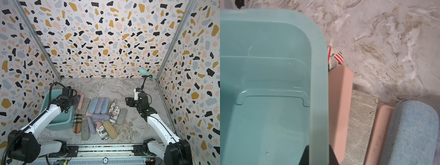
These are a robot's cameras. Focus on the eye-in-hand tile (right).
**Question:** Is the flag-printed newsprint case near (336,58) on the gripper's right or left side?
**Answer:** right

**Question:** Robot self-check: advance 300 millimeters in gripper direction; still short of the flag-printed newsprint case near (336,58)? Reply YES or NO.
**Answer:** NO

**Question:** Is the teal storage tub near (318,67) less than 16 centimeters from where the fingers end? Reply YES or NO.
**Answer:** YES

